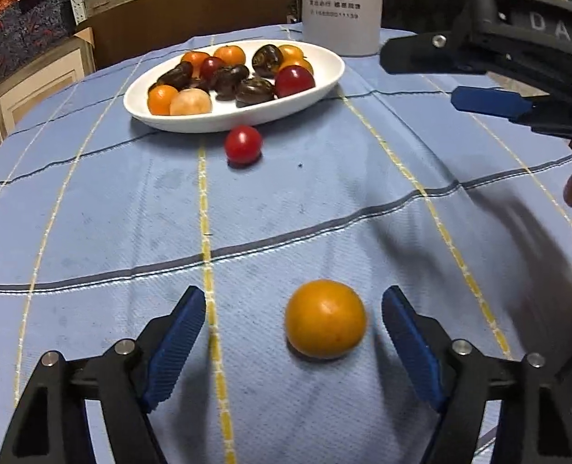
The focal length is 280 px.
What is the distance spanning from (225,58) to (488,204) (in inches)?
12.99

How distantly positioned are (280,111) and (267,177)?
0.062 metres

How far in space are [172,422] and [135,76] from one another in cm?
51.4

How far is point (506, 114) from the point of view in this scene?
12.9 cm

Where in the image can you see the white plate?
(324, 82)

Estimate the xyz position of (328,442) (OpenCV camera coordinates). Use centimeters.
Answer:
(1.8, 9.6, 10.1)

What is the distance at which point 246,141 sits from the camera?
0.664 ft

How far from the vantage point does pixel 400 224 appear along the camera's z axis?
176mm

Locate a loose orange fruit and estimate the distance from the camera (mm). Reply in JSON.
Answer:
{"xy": [325, 319], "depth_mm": 108}

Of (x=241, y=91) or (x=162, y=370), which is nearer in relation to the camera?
(x=162, y=370)

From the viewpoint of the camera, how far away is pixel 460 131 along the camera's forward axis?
0.246 meters

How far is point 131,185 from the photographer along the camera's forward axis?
213mm

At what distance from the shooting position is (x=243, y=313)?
0.477 feet

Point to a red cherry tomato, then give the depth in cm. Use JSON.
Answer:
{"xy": [242, 143], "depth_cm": 20.2}

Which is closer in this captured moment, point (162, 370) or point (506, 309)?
point (162, 370)

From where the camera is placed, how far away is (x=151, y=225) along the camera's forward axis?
0.185 metres

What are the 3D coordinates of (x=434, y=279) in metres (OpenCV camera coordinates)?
(0.087, 0.029, 0.149)

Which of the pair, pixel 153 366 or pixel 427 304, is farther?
pixel 427 304

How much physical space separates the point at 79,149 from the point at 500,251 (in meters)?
0.424

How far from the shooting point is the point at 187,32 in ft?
2.882
